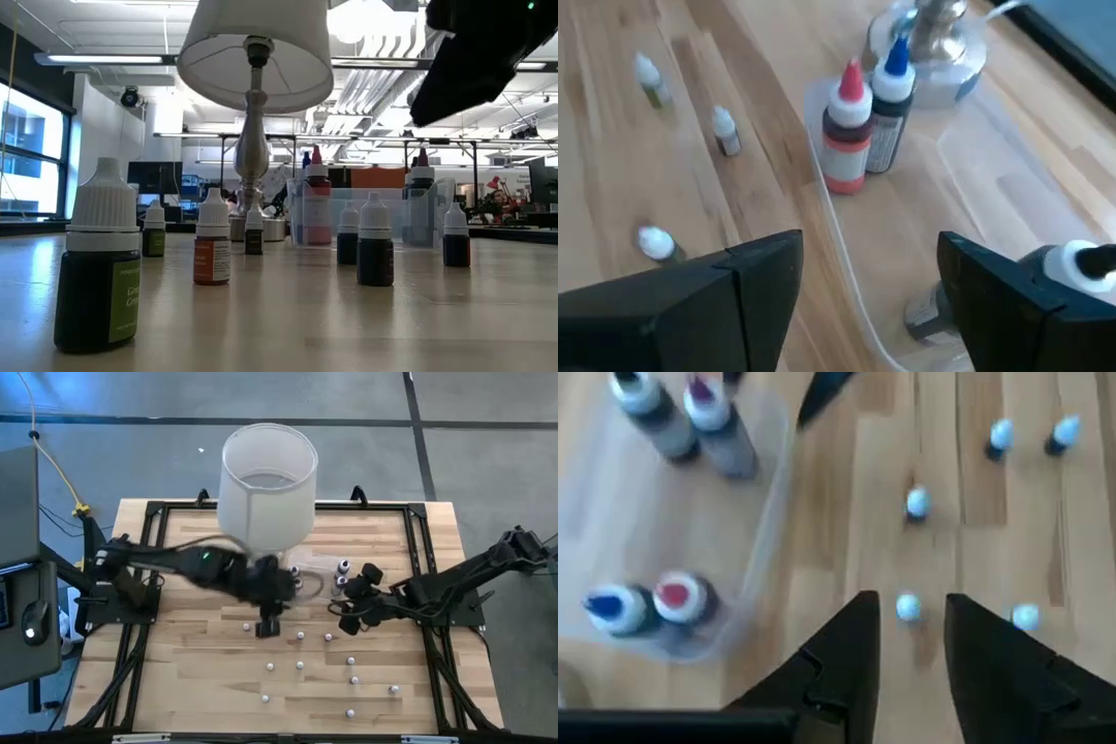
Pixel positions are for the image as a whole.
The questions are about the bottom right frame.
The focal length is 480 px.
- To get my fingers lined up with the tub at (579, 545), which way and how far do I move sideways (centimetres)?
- left: 25.5 centimetres
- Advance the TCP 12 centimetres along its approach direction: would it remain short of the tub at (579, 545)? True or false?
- true
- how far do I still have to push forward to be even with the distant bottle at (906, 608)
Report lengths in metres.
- 0.232 metres
